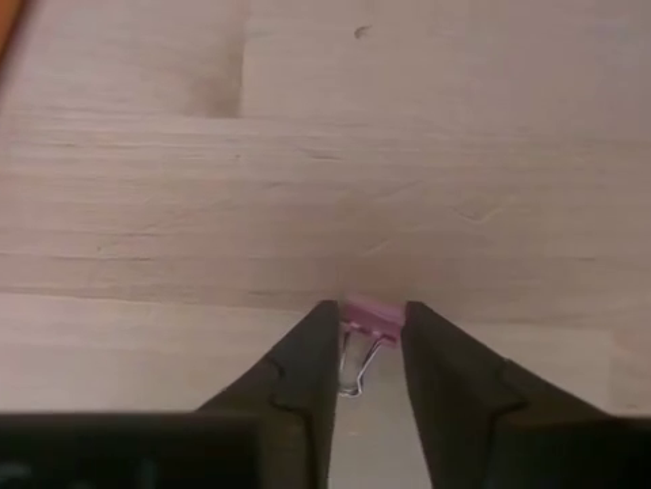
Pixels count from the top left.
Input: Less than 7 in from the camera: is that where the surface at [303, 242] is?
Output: Yes.
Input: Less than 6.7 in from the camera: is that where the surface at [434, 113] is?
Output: Yes.
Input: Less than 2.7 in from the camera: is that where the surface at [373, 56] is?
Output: No.
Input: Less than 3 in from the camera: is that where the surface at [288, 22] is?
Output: No.
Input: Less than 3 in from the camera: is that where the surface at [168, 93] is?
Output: No.
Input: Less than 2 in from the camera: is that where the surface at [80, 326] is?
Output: No.
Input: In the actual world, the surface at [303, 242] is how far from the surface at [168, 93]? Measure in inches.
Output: 2 in.
